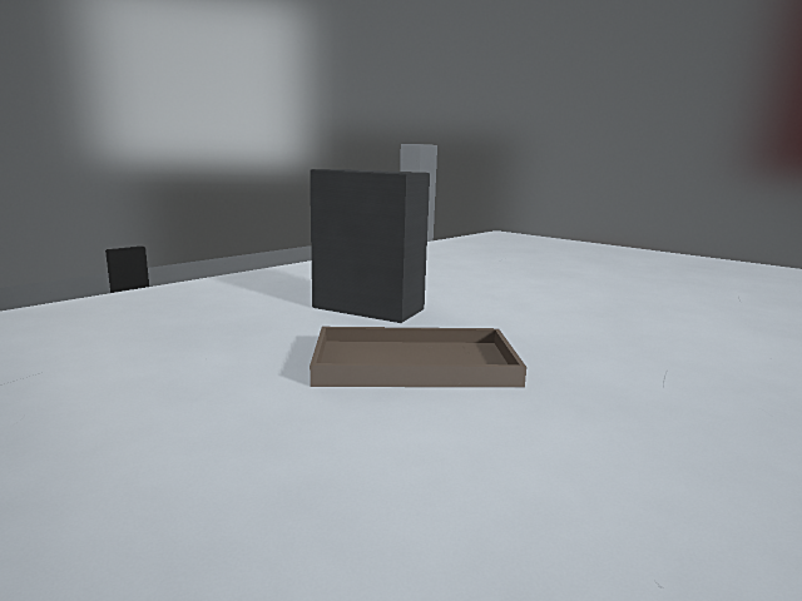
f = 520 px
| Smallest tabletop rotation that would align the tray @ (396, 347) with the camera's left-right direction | 3° |
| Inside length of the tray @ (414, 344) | 9.6 centimeters |
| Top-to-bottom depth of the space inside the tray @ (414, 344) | 0.8 centimeters |
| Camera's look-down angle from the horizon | 15° |
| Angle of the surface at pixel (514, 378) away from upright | 0° |
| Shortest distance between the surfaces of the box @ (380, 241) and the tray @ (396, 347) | 3.9 centimeters |
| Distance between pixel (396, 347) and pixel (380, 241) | 7.7 centimeters |
